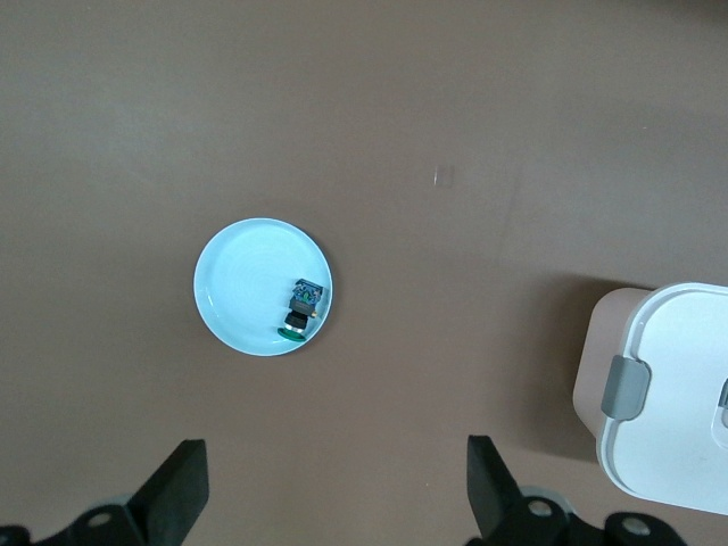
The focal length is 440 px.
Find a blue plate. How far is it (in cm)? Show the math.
Position in the image: (233, 302)
Opposite edges: (193, 287), (333, 287)
Span in pixels = 333 − 193 = 140 px
Actual span ≈ 18.8 cm
Distance from the camera = focal length × actual span ÷ span in pixels = 440 × 18.8 ÷ 140 = 59.1 cm
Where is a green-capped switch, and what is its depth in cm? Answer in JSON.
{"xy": [302, 309], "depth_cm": 57.4}
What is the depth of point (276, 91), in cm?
56.9
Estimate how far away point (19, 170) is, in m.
0.591
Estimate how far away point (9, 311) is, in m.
0.616
